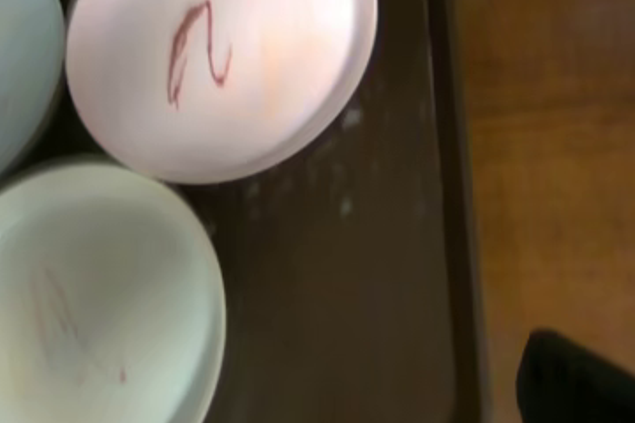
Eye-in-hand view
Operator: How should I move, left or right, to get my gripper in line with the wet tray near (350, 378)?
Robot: Right.
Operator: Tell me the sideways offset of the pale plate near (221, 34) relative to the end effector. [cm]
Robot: 1.4 cm to the left or so.
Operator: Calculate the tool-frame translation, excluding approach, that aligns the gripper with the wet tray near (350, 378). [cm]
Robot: The alignment correction needed for the wet tray near (350, 378) in gripper coordinates is 4.9 cm to the right and 13.6 cm down.
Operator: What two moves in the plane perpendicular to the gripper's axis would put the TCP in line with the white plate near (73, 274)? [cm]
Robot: It's 9.6 cm to the left and 12.8 cm down.
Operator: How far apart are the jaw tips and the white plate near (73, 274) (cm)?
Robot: 24.9 cm away.
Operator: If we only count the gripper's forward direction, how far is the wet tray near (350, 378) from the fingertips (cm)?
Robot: Approximately 12.4 cm.
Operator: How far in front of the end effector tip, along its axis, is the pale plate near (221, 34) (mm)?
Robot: 271 mm from the fingertips.
